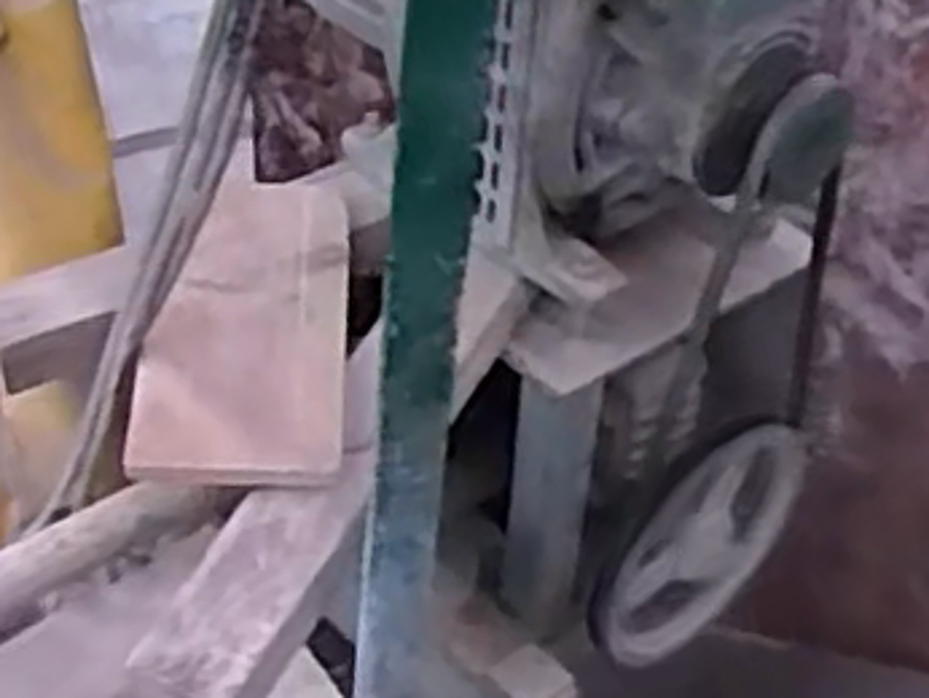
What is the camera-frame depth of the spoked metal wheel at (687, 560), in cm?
114.5
